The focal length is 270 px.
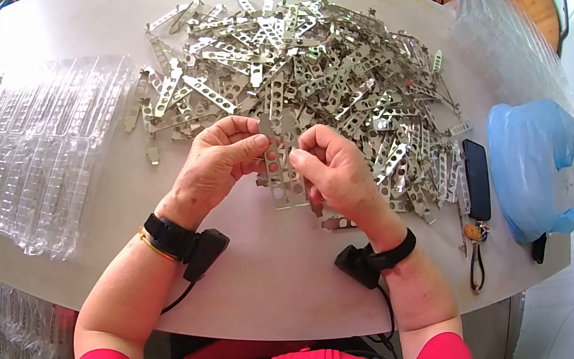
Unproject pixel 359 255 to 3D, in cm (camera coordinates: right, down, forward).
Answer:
(10.1, 10.0, 34.8)

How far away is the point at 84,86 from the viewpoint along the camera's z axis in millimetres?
353

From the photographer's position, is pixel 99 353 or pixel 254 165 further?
pixel 254 165

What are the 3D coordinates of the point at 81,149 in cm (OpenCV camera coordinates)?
(-30.7, -4.7, 32.3)

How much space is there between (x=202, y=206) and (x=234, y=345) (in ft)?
0.853

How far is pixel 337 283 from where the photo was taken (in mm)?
372

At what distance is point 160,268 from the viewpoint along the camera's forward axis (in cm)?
28.1

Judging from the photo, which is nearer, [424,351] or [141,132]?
[424,351]

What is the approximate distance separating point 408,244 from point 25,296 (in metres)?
0.787

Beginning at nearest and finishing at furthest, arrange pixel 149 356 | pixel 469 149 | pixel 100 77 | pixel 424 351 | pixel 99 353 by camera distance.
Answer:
1. pixel 99 353
2. pixel 424 351
3. pixel 100 77
4. pixel 469 149
5. pixel 149 356

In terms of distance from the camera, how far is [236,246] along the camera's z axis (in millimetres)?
359

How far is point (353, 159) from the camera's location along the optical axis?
0.978 feet

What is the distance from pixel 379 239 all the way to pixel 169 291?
0.266 meters

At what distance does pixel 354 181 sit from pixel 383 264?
0.114 m

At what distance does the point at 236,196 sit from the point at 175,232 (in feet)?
0.381

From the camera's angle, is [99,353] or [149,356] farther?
[149,356]

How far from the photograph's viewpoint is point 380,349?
1.284ft

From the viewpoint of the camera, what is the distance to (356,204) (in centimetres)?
29.7

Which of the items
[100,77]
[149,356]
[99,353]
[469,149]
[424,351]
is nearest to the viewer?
[99,353]

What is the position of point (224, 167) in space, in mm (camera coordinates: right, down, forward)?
(-71, -13, 302)

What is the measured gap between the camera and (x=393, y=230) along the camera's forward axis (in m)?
0.297

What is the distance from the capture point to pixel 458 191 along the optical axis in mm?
445

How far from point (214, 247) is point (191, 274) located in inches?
1.89
